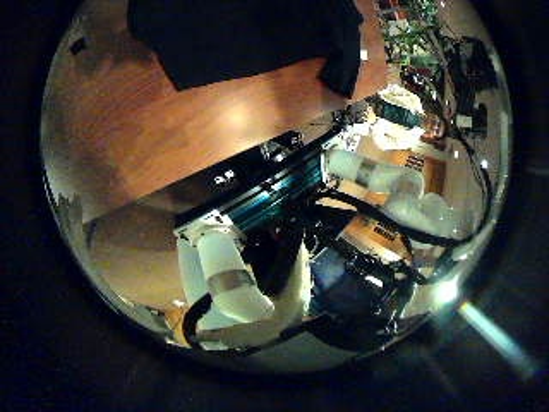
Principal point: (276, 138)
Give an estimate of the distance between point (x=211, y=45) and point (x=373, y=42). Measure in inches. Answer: ~25.5 in
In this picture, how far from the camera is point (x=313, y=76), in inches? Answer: I'd estimate 10.0 in.
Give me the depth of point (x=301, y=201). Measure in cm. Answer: 42.3 cm, roughly.
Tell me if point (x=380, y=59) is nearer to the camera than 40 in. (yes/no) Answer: yes
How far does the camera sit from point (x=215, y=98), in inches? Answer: It's roughly 6.6 in from the lens.
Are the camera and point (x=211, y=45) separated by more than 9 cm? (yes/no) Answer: yes
